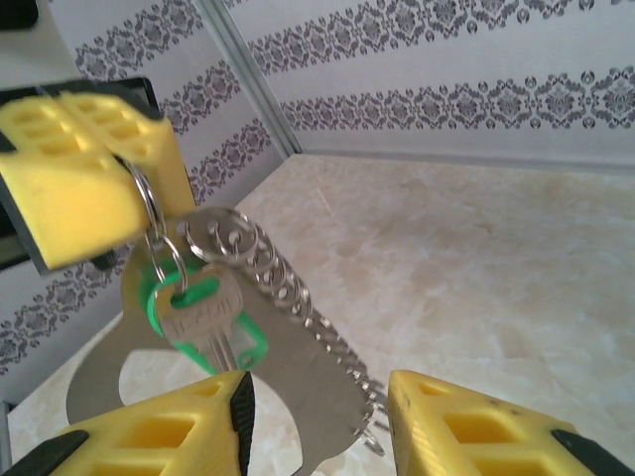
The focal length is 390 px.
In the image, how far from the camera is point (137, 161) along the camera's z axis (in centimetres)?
11.1

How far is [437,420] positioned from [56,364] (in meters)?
0.82

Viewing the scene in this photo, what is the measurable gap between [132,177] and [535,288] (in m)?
0.38

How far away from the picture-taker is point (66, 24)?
2.009 feet

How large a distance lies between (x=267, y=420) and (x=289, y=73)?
62.3 cm

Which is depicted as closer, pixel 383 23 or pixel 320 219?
pixel 383 23

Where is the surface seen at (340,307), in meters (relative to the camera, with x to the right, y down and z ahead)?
(0.028, 0.080, 0.473)

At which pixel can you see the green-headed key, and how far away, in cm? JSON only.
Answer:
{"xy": [203, 317], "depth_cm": 12.6}

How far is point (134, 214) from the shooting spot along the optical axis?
107mm

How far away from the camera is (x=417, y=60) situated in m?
0.55

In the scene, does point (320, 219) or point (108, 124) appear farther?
point (320, 219)

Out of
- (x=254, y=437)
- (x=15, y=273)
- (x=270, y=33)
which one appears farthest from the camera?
(x=270, y=33)

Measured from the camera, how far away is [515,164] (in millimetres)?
538

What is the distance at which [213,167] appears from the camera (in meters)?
0.82

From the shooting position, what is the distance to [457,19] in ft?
1.55

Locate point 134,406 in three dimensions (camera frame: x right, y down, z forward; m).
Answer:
(-0.034, 0.031, 0.073)

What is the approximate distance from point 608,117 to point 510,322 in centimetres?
27.2

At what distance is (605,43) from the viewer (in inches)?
15.48
